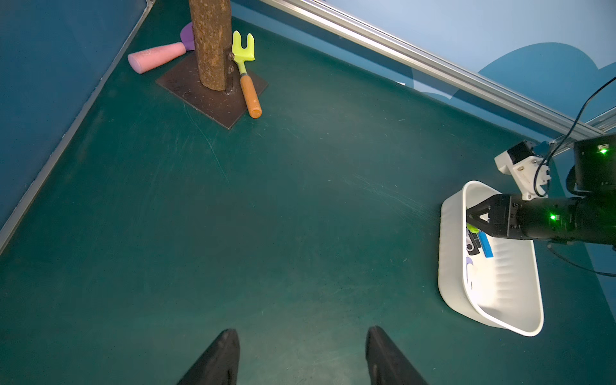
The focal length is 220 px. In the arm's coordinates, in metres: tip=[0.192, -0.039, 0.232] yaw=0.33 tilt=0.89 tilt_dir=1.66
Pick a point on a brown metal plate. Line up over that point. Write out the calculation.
Brown metal plate: at (221, 105)
Where the gripper would land: (259, 304)
Error right in the image ~ -0.088 m
Error up in the image ~ 0.302 m
Image right, in the arm's axes = (cos(yaw), sin(yaw)) = (cos(0.33), sin(0.33)) = (0.946, 0.324)
Image up, in the arm's axes = (-sin(yaw), cos(yaw)) = (-0.324, 0.946)
Move = error right * image right + error up * image up = -0.088 * (0.946, 0.324) + 0.302 * (-0.324, 0.946) = (-0.181, 0.257) m
New position = tip + move = (0.192, -0.039) + (-0.181, 0.257) = (0.011, 0.218) m
Distance to move = sqrt((-0.181)**2 + 0.257**2) = 0.314 m
Lined up before moving (within 0.02 m)? 0.314 >= 0.02, so no
